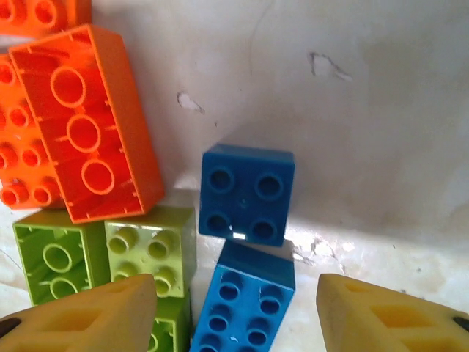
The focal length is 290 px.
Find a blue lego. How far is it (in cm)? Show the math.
Position in the image: (246, 181)
Opposite edges: (239, 239), (250, 148)
Apparent size = sqrt((250 - 239)^2 + (239 - 148)^2) = 92 px
Real size: about 3.3 cm
Distance = focal length * real size / apparent size = 290 * 3.3 / 92 = 10.4 cm
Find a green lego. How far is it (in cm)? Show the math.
Position in the image: (154, 243)
Opposite edges: (108, 251), (196, 251)
Apparent size = 196 - 108 = 88 px
Real size: about 3.5 cm
Distance = focal length * real size / apparent size = 290 * 3.5 / 88 = 11.5 cm
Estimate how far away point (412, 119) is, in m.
0.102
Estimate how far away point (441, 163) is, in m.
0.104
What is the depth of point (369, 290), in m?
0.077
